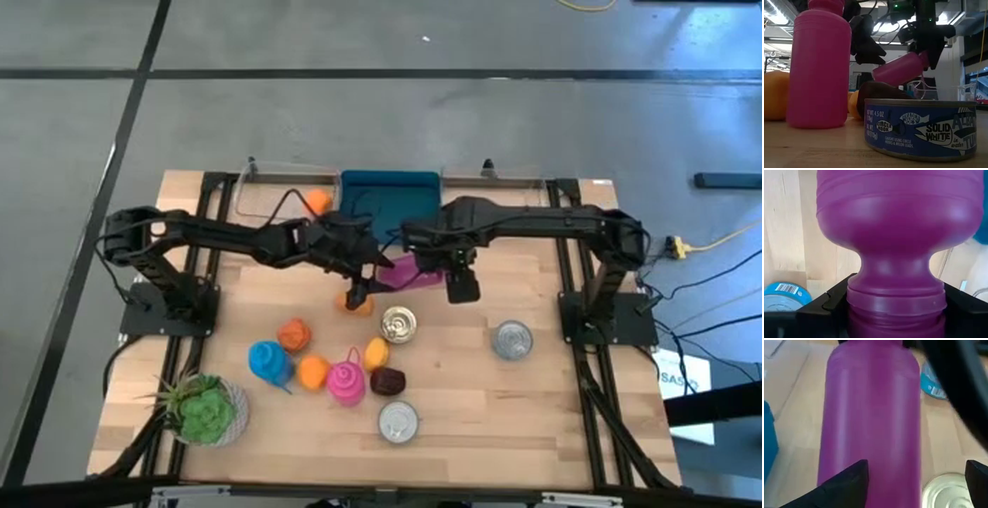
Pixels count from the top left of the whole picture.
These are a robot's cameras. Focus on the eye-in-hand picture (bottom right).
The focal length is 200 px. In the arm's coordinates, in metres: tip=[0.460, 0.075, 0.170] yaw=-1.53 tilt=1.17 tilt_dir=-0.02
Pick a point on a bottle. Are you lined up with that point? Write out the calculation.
Bottle: pixel (870, 412)
Where the gripper would land if it went straight down: (910, 485)
Error right in the picture: about -0.028 m
Error up in the picture: about 0.032 m
Picture right, in the arm's axes = (cos(yaw), sin(yaw)) = (cos(-1.53), sin(-1.53)) = (0.041, -0.999)
Picture up, in the arm's axes = (-sin(yaw), cos(yaw)) = (0.999, 0.041)
Move = error right * picture right + error up * picture up = -0.028 * (0.041, -0.999) + 0.032 * (0.999, 0.041) = (0.031, 0.029) m
New position = tip + move = (0.460, 0.075) + (0.031, 0.029) = (0.491, 0.104) m
Length of the move = sqrt(0.031^2 + 0.029^2) = 0.042 m
Lined up (within 0.02 m)? 0.042 >= 0.02, so no
